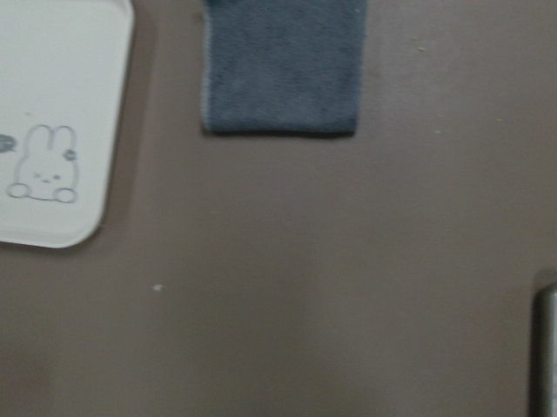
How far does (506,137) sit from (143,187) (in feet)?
0.93

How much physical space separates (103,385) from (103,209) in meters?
0.14

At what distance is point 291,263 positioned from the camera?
12.18 inches

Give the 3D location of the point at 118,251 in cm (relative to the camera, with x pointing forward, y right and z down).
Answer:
(32.1, -12.8, 3.5)

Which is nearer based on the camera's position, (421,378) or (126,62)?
(421,378)

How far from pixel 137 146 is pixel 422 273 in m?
0.24

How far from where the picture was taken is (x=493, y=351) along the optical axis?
0.956 feet

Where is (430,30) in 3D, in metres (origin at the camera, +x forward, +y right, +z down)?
(0.314, 0.118, -0.138)

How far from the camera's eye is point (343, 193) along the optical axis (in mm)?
310

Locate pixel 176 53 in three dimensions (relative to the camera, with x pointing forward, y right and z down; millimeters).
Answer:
(330, -85, -126)

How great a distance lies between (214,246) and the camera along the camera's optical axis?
0.32 m

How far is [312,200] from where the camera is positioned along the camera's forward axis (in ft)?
1.02

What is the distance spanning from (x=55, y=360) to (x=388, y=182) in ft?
0.98

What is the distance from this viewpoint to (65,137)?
33.2cm

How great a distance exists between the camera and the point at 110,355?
1.036 ft

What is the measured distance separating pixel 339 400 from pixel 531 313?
154mm

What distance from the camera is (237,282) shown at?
12.28 inches

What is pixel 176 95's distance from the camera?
327mm

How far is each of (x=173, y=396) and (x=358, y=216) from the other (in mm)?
198

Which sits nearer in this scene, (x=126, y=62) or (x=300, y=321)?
(x=300, y=321)

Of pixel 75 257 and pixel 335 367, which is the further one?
pixel 75 257
